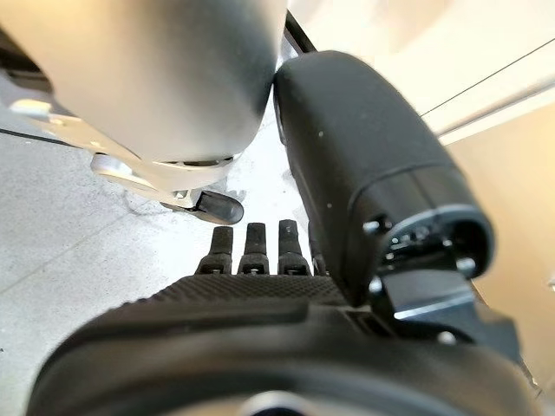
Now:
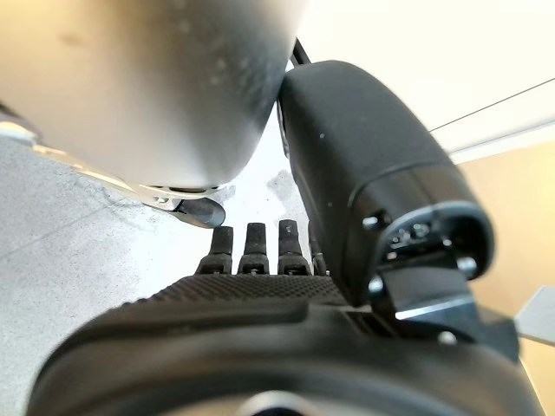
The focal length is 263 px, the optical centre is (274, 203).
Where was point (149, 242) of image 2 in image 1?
[173, 242]
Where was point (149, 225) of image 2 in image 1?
[172, 226]
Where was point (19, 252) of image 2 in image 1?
[53, 262]
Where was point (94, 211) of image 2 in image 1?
[118, 218]
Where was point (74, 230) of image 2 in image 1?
[101, 237]
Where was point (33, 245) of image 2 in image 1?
[65, 255]
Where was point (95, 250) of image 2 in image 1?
[123, 254]
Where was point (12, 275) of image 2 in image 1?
[48, 284]
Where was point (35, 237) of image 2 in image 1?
[66, 247]
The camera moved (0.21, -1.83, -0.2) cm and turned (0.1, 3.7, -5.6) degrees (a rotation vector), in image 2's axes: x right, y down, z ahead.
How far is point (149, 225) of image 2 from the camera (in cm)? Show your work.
Same point in image 1: (172, 226)
Lens distortion: small
Without the rotation = (172, 226) rotated by (-0.1, -3.7, 5.6) degrees = (150, 216)
Shift in y = 216 − 225 = -9 px, too small to triangulate
Depth by eye ≈ 54.1 cm
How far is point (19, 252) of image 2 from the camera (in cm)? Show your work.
Same point in image 1: (53, 262)
Lens distortion: small
Without the rotation = (53, 262) rotated by (-0.1, -3.7, 5.6) degrees = (17, 242)
Shift in y = 242 − 252 = -10 px
Pixels from centre = 242 − 203 = 39 px
Depth = (focal length × move down − pixels from centre × move ahead) ÷ shift = (263 × (-1.83) − 39 × (-0.2)) ÷ (-10) = (-481.29 − (-7.8)) ÷ (-10) = -473.49 ÷ (-10) = 47.3 cm
